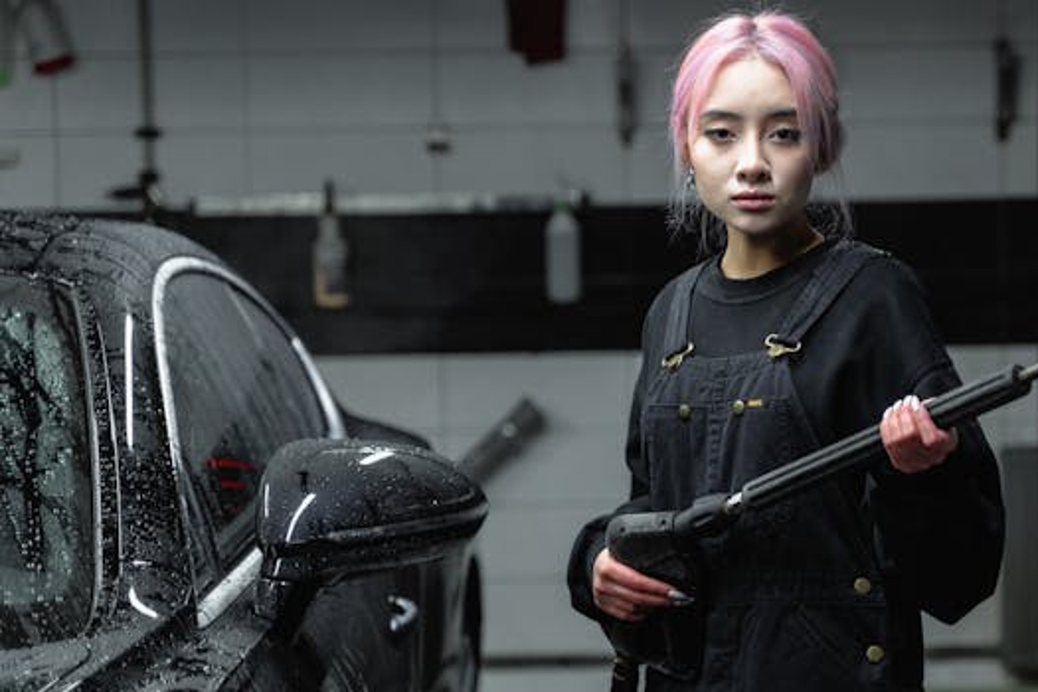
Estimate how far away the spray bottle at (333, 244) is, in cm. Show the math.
Edge pixels: (329, 179), (331, 309)
Actual span ≈ 40.3 cm
Apparent span = sqrt((331 - 329)^2 + (309 - 179)^2) = 130 px
Focal length ≈ 2120 px
Distance = focal length * actual span / apparent span = 2120 * 40.3 / 130 = 657.2 cm
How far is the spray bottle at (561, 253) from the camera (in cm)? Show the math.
Edge pixels: (562, 201), (564, 305)
Actual span ≈ 32.2 cm
Apparent span = sqrt((564 - 562)^2 + (305 - 201)^2) = 104 px
Distance = focal length * actual span / apparent span = 2120 * 32.2 / 104 = 656.4 cm
